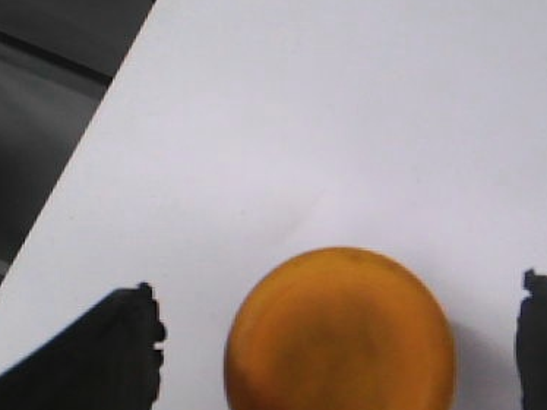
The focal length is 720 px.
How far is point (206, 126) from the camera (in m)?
0.21
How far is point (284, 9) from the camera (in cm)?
22.0
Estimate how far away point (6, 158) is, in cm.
102.9
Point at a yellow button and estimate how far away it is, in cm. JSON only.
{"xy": [340, 358], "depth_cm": 11.6}
